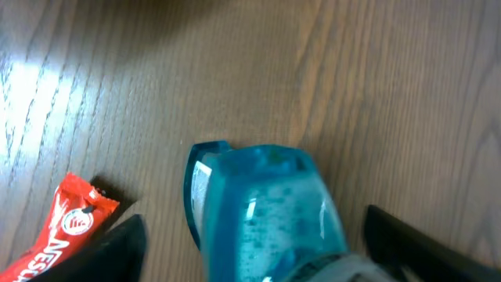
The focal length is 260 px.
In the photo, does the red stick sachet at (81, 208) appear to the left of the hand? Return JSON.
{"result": true}
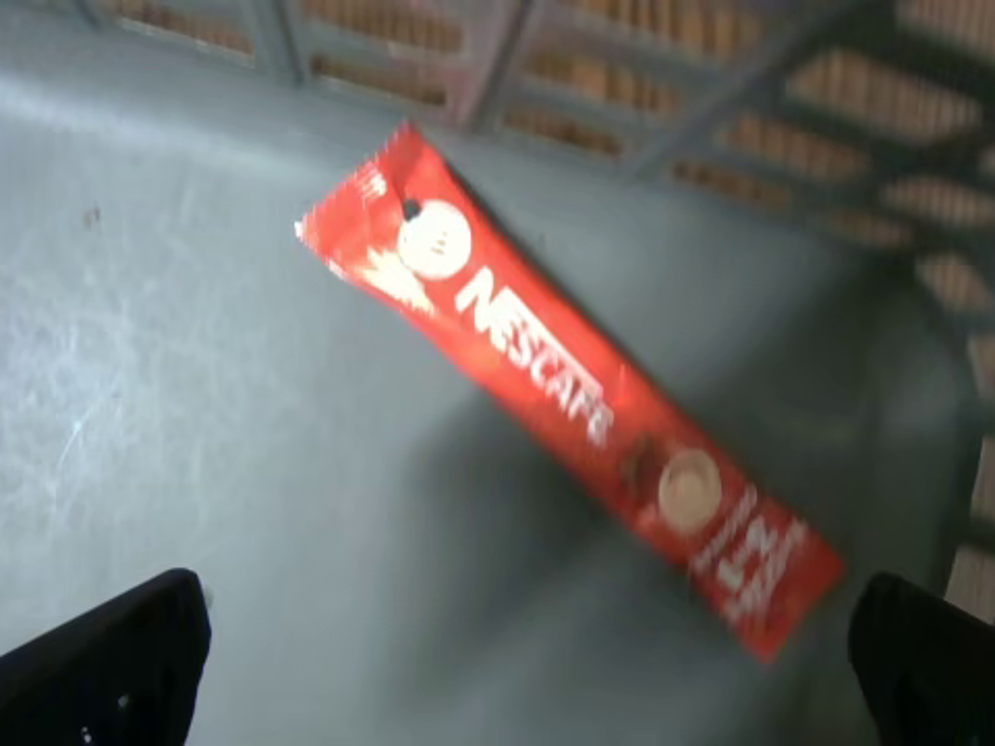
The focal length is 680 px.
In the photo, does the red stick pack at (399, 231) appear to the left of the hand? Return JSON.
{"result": true}
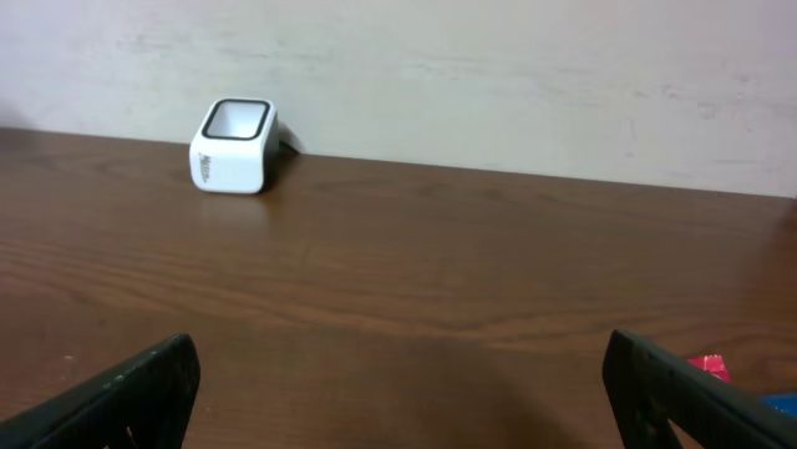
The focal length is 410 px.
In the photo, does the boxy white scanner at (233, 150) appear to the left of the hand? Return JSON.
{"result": true}
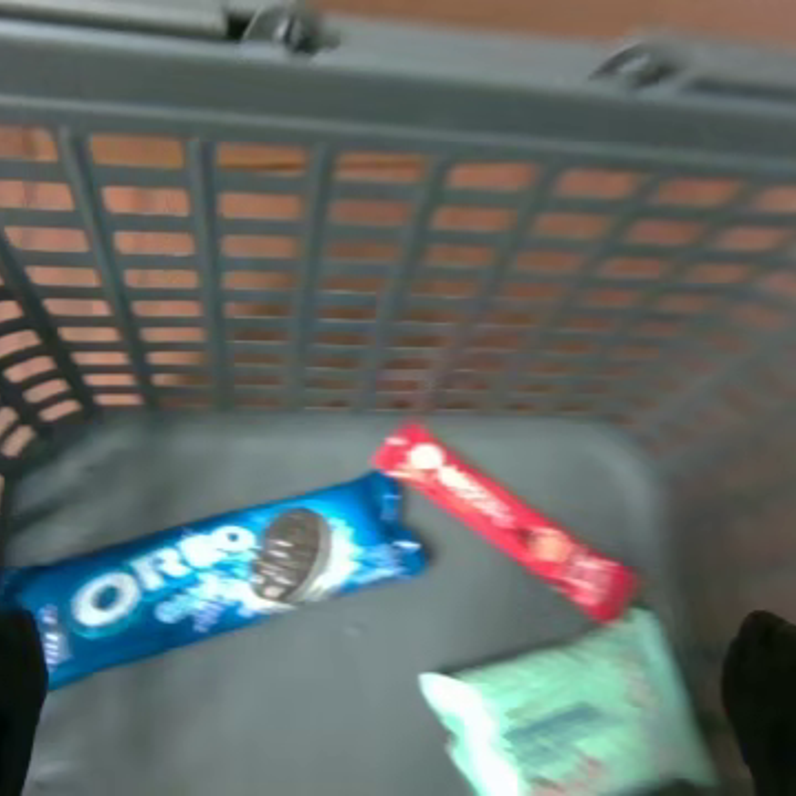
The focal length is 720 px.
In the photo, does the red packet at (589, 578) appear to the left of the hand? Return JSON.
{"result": false}
